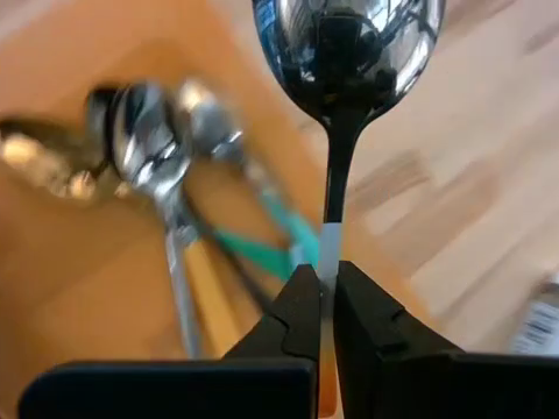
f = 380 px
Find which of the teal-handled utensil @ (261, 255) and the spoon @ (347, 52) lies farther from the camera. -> teal-handled utensil
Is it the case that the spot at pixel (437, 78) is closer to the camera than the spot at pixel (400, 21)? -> no
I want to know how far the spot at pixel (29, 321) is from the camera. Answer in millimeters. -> 221
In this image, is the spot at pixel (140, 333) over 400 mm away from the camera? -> no
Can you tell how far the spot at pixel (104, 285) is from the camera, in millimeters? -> 231
